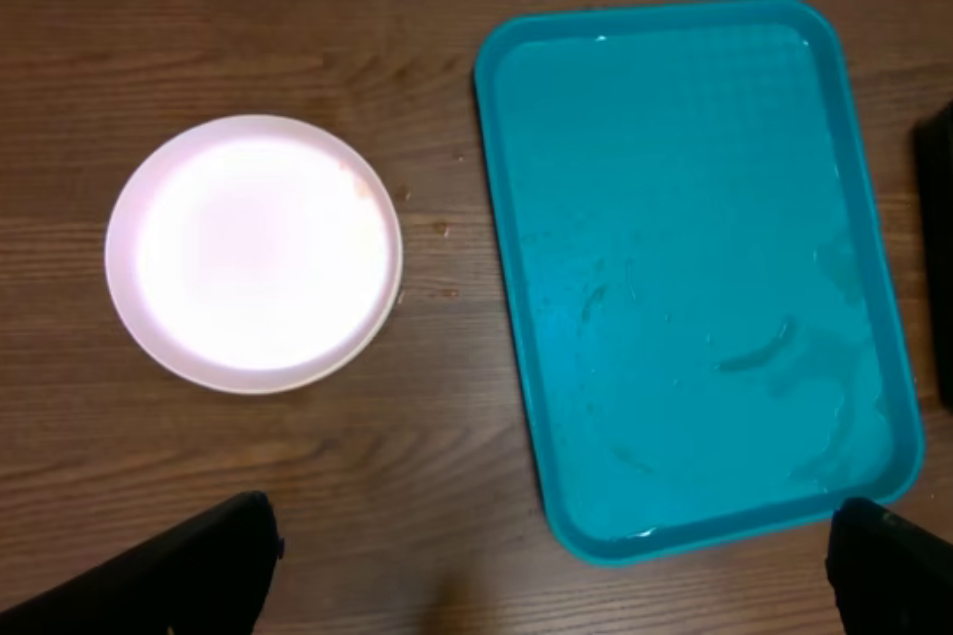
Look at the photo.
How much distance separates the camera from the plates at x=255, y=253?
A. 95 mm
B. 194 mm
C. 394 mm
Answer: C.
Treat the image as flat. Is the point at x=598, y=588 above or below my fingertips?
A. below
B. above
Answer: A.
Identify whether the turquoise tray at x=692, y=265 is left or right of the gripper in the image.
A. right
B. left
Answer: A.
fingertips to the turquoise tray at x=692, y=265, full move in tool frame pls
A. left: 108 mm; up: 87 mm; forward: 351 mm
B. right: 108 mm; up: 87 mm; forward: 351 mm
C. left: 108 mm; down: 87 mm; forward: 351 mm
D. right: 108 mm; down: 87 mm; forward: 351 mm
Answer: D.
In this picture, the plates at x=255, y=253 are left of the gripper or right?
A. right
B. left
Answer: B.
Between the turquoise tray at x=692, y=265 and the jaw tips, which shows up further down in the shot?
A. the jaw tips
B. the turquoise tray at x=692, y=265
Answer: A.
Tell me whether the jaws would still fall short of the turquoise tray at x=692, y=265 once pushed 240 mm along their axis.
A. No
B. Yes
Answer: B.
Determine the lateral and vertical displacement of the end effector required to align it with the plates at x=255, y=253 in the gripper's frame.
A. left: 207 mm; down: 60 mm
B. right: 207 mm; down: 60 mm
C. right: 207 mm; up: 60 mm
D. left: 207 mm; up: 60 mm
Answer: A.
